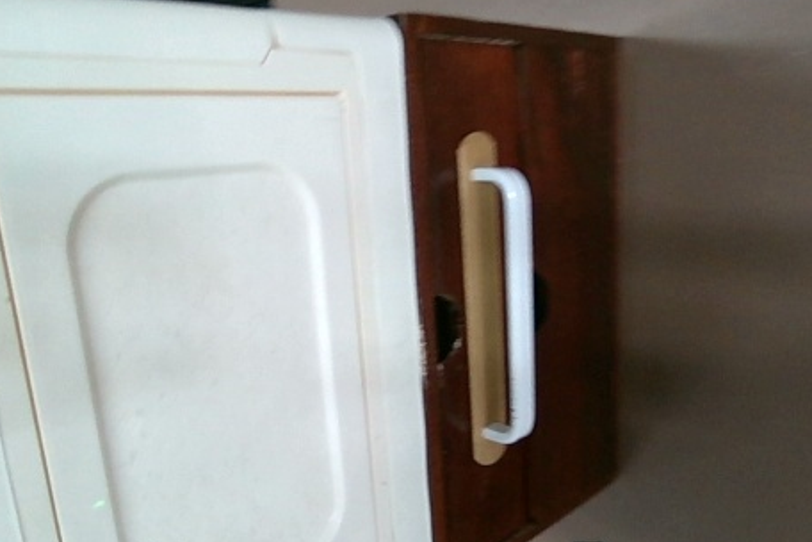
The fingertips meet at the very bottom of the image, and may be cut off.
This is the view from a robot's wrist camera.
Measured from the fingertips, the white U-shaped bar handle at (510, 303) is 26 cm away.
